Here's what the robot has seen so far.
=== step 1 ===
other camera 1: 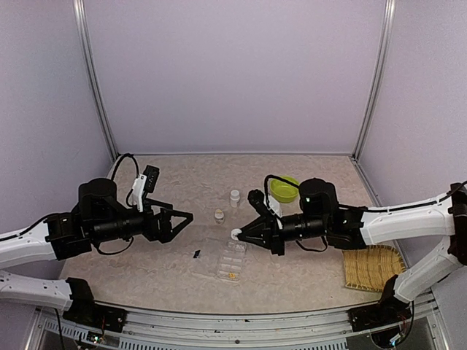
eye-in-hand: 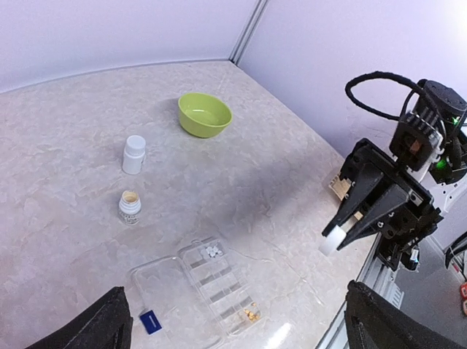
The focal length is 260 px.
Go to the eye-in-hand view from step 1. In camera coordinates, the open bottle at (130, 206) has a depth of 30.4cm.
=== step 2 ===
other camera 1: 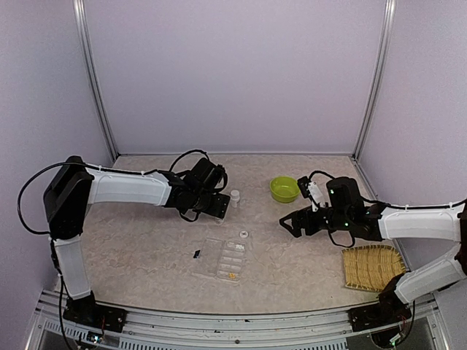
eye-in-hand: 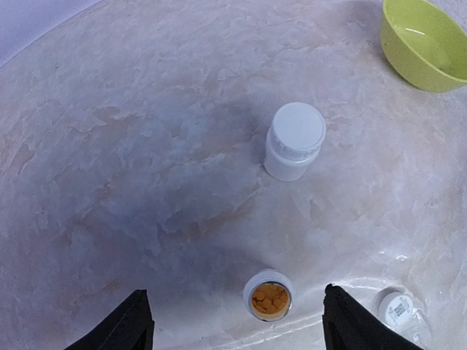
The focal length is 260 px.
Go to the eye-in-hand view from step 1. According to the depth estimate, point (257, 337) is 29.1cm from the camera.
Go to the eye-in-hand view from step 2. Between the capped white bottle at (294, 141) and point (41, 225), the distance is 21.9cm.
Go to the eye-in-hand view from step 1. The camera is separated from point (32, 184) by 29.6cm.
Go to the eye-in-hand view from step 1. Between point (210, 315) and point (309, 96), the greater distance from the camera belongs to point (309, 96).
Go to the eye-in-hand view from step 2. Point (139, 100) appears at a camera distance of 20.9cm.
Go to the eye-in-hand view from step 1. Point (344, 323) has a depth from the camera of 34.6cm.
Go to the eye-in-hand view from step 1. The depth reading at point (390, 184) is 20.8cm.
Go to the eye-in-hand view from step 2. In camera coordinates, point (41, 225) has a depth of 18.4cm.
